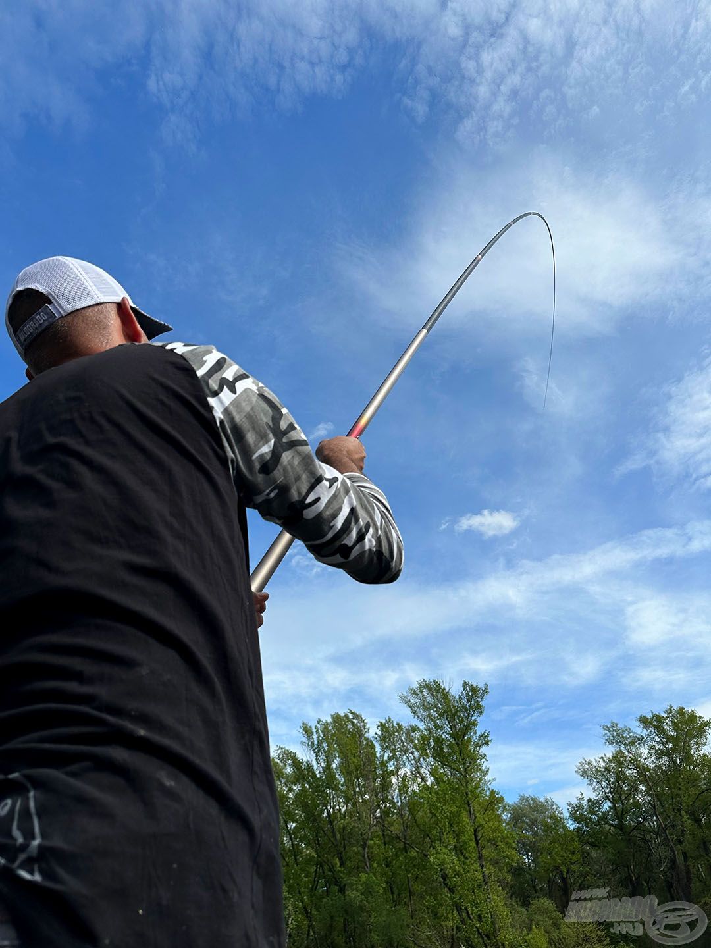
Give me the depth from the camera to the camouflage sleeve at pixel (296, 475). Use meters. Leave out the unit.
1.46
